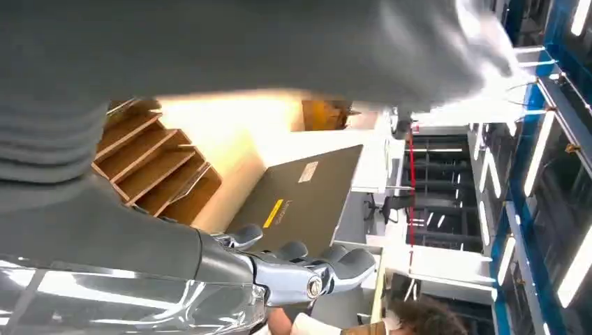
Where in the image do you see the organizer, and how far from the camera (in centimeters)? (153, 163), 35.6 cm
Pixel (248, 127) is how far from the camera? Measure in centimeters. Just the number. 65.4
